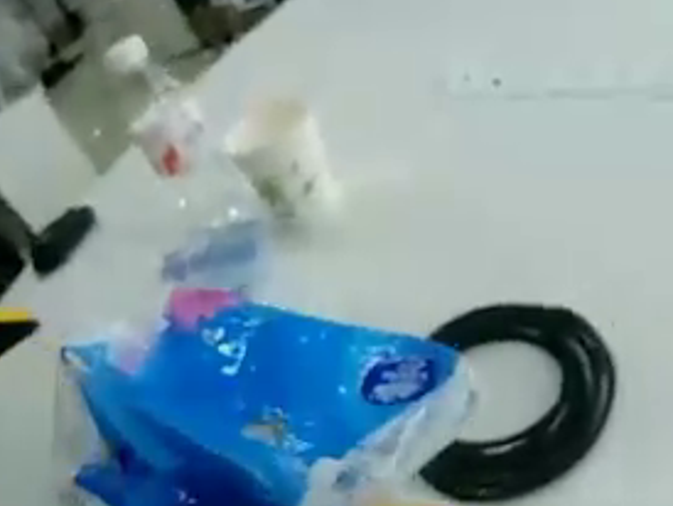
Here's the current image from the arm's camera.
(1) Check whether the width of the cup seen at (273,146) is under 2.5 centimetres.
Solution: No
